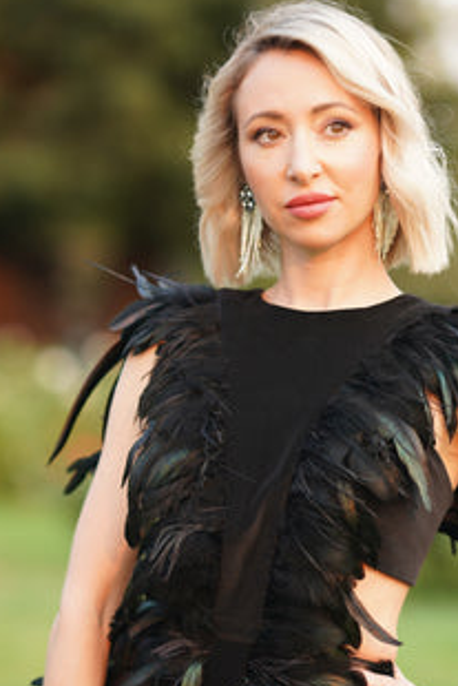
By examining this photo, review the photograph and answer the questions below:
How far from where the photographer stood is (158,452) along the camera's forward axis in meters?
2.22

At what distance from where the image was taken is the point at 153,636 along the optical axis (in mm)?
2211

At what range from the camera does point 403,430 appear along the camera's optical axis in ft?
7.08

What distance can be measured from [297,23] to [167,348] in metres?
0.52

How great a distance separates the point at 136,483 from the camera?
2.21 metres

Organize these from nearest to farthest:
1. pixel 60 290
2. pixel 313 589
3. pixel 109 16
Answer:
pixel 313 589
pixel 109 16
pixel 60 290

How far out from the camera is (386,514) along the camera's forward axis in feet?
7.10

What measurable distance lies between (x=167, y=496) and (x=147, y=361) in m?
0.26

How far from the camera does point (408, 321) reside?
229 cm

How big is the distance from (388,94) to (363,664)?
840mm

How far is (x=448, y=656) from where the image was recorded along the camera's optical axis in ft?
26.6

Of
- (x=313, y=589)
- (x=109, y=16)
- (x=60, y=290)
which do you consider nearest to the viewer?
(x=313, y=589)

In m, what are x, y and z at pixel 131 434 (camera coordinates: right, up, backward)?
(-0.15, -0.14, -2.29)

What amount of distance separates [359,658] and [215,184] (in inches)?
33.1

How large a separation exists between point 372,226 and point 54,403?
1501 cm

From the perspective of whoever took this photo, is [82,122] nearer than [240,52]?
No

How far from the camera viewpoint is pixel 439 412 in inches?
87.2

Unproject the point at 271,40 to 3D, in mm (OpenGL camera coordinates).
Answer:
(64, 455, -2329)

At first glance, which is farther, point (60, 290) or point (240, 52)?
point (60, 290)

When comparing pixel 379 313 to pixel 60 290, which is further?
pixel 60 290

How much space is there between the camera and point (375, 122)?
231cm

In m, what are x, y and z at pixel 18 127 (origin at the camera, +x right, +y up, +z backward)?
(-3.55, 3.63, -25.97)

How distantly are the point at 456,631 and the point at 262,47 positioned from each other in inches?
277
